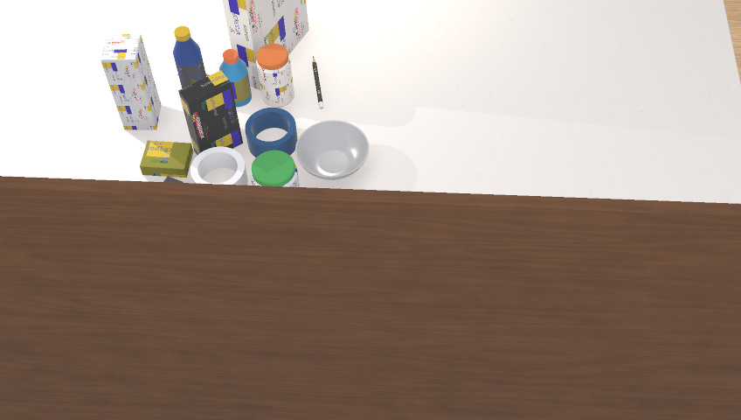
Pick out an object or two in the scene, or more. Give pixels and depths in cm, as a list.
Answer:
- bowl (332, 150): 195.6 cm

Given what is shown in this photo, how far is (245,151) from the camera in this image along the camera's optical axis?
196.4 centimetres

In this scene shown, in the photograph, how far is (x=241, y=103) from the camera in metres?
2.03

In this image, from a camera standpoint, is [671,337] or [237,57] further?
[237,57]

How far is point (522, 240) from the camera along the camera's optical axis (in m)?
1.34

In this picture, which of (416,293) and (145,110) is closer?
(416,293)

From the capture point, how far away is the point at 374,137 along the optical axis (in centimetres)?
197.7

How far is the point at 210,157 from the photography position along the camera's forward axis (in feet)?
6.26

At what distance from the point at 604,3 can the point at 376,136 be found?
2.054 ft

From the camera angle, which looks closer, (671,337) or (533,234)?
(533,234)

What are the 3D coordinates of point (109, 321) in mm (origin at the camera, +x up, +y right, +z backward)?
(-181, -424, -1609)

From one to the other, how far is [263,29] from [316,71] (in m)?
0.16

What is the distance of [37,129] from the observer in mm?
2013

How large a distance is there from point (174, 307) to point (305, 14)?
0.81 metres

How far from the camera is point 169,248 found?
1419mm

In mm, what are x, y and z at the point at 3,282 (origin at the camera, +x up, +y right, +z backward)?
(-111, -567, -1529)

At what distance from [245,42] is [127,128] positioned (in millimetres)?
297

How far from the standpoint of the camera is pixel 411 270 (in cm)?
142.6
